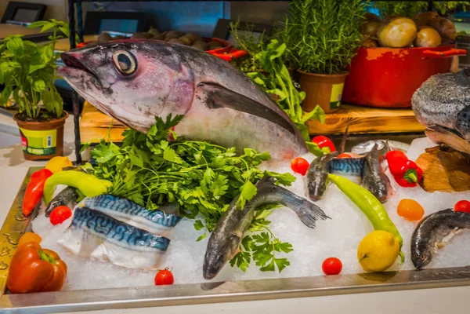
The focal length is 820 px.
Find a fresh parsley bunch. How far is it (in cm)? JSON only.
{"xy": [191, 183], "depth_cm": 136.0}
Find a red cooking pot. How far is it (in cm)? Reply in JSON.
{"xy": [219, 52], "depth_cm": 176.3}
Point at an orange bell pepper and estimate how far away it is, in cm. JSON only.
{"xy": [35, 270], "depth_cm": 122.1}
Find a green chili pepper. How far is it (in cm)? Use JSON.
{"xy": [369, 208], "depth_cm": 136.6}
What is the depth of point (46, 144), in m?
1.804
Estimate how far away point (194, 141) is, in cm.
139.7
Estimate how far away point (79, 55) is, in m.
1.318
